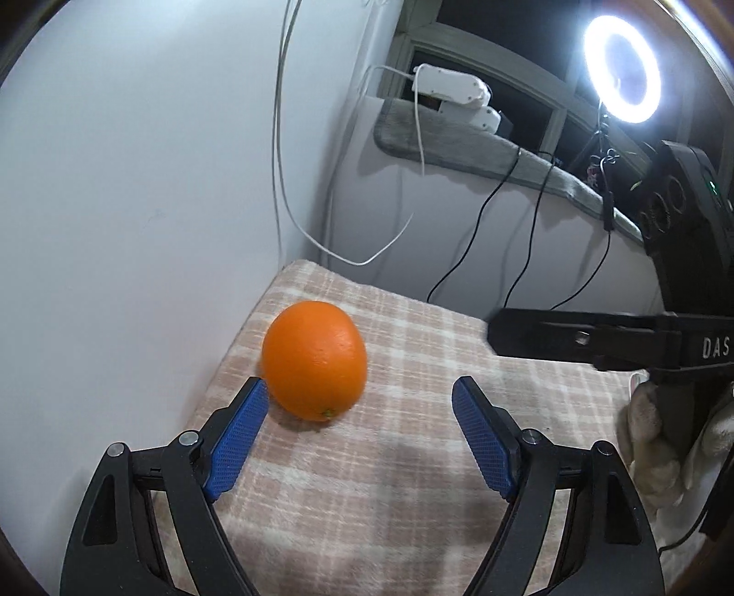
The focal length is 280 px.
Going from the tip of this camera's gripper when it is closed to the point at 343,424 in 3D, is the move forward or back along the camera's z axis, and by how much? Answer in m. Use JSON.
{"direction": "forward", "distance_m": 0.039}

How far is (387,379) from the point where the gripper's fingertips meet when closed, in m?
0.082

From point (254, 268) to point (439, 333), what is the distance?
0.175 meters

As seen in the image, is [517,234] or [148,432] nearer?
[148,432]

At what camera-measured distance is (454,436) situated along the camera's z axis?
177 millimetres

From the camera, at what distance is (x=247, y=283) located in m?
0.204

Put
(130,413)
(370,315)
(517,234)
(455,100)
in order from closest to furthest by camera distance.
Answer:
(130,413) → (370,315) → (455,100) → (517,234)

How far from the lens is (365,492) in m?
0.136

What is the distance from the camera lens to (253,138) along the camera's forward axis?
13.7 cm

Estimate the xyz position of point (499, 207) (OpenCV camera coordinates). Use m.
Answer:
(0.217, -0.152, 0.387)

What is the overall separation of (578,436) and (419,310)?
21.3cm

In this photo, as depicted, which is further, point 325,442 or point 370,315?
point 370,315

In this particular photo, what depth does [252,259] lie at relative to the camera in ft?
0.663

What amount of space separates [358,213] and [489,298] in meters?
0.283

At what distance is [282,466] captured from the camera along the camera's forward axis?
0.452ft

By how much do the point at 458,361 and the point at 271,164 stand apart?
0.221 m

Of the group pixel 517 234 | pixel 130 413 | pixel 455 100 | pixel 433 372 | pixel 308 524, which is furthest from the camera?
pixel 517 234

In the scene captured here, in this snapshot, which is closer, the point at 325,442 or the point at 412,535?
the point at 412,535

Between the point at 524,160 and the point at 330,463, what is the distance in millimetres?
442

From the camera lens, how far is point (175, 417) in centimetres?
12.6

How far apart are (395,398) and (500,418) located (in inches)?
4.68

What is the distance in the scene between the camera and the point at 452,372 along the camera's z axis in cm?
22.5

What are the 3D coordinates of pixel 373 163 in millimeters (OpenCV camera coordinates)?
(18, -206, 375)

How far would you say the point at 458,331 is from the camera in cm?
26.9

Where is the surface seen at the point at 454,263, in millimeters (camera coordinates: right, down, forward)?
(159, -71, 458)

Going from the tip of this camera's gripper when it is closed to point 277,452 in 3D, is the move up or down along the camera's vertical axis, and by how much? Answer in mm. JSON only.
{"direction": "down", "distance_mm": 52}

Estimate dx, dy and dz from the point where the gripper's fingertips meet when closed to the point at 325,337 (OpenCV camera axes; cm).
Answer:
(-1.9, -1.7, 2.0)
